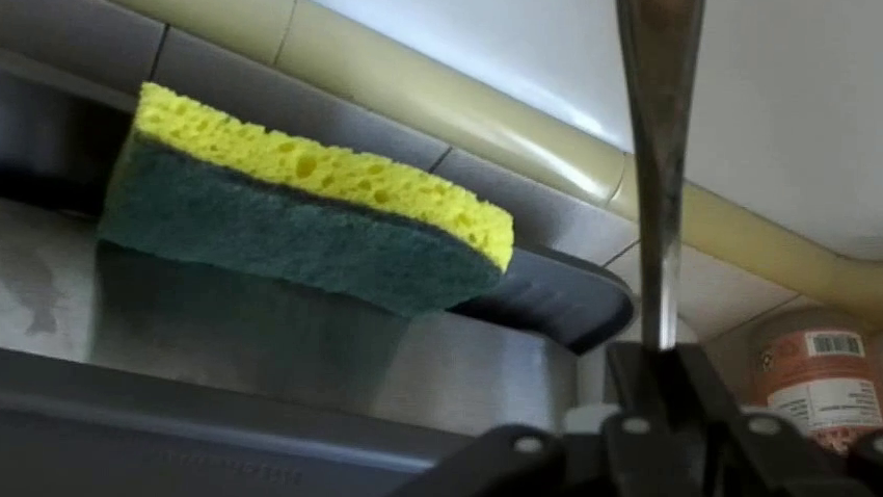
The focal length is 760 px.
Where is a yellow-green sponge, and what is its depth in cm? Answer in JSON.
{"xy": [246, 199], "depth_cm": 21.5}
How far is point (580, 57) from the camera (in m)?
0.304
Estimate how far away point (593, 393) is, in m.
0.348
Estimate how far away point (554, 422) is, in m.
0.319
